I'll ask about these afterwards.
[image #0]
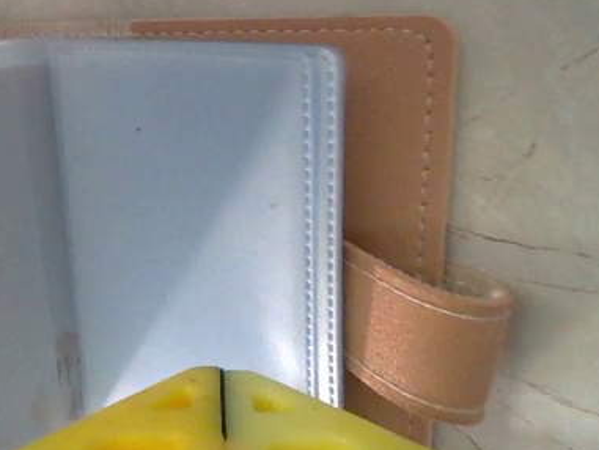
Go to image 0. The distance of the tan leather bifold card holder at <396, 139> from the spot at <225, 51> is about 3.2 cm.
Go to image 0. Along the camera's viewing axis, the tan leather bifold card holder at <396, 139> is 10.3 cm out.
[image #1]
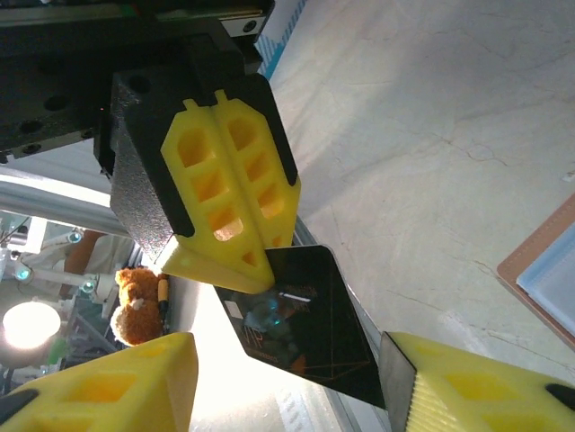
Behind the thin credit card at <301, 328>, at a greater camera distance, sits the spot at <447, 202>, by 14.4 cm.
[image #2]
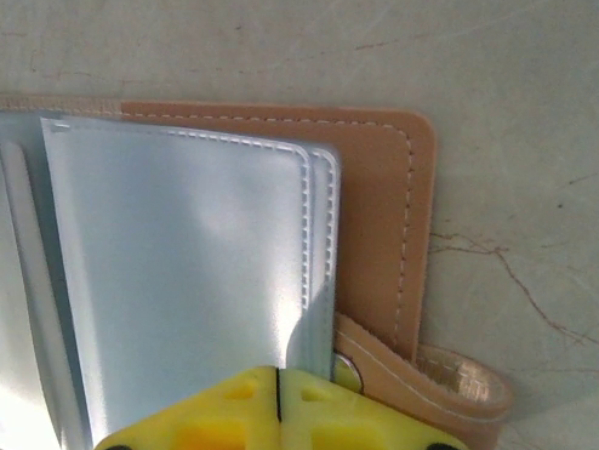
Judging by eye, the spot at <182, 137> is 7.9 cm from the camera.
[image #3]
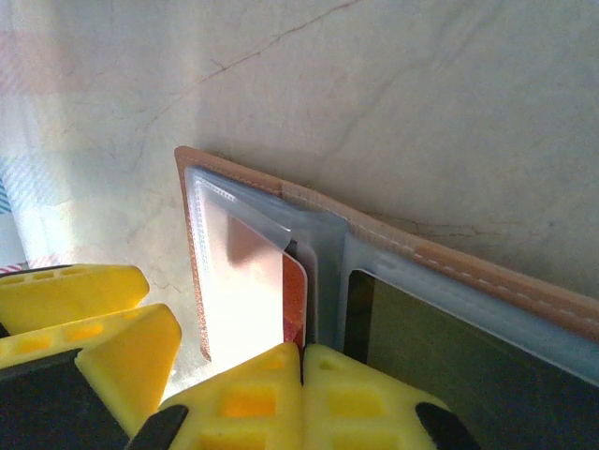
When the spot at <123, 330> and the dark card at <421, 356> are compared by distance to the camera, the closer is the dark card at <421, 356>.
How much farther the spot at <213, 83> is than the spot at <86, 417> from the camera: 2.8 cm.
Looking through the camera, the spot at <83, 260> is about 31.1 cm away.
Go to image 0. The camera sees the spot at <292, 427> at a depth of 7.6 cm.
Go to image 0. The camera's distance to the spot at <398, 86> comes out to 10.0 cm.
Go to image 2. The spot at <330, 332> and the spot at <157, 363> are 4.1 cm apart.
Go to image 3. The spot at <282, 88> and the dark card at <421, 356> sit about 7.8 cm from each other.
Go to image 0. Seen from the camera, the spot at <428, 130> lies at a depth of 10.2 cm.
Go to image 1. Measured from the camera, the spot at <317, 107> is 46.0 cm away.
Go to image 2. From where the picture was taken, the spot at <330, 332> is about 8.1 cm away.
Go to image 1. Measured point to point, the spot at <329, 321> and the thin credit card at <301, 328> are 1.4 cm apart.
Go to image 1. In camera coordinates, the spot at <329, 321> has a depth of 10.6 cm.
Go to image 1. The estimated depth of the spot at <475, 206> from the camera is 24.1 cm.
